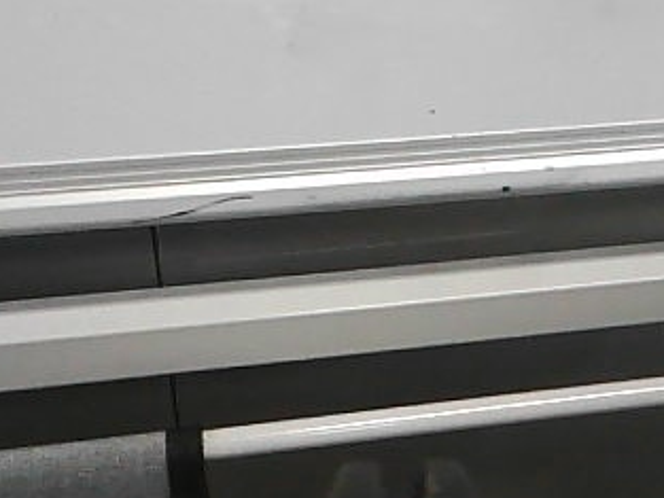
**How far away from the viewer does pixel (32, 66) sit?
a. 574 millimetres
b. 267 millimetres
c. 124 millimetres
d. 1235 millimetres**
b

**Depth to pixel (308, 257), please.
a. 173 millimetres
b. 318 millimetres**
b

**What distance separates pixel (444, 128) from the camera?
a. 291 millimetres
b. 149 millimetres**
a

